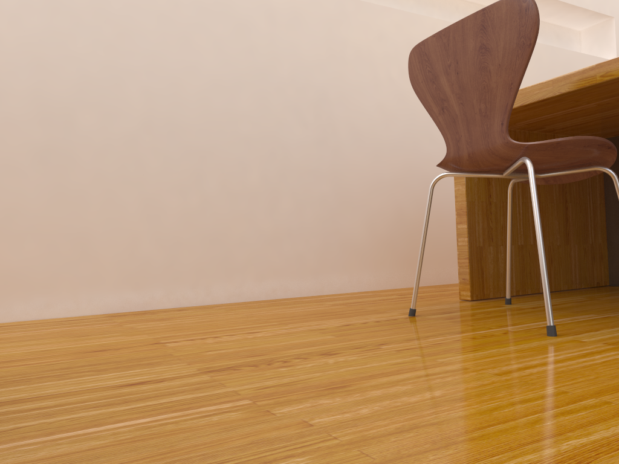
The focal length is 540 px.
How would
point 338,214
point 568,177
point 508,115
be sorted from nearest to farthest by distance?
point 508,115 → point 568,177 → point 338,214

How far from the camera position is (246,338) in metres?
1.12

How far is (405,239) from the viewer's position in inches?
90.4

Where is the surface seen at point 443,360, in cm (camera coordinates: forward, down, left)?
(85, 20, -21)

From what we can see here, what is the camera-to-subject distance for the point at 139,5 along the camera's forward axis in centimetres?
178

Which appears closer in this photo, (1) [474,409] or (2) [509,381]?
(1) [474,409]

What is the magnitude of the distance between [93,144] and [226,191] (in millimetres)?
461

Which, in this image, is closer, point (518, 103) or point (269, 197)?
point (518, 103)

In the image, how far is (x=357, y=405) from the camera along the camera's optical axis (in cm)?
63

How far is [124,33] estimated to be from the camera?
176 centimetres

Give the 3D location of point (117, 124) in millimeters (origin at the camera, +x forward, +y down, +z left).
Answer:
(1733, -349, 620)

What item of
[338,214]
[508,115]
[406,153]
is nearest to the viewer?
[508,115]

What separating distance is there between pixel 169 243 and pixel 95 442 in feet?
4.28

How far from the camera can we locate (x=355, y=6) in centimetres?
222

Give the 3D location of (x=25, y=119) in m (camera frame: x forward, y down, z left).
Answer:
(1.60, -0.34, 0.85)

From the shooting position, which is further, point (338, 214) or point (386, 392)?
point (338, 214)

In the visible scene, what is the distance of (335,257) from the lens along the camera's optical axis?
2.12 metres

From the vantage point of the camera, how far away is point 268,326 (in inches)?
50.7

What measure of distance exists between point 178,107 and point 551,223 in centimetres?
136

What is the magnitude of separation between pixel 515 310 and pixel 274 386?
91cm

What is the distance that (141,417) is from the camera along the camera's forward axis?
0.61 meters

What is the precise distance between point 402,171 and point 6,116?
1485 millimetres

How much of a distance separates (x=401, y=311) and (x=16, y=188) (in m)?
1.18
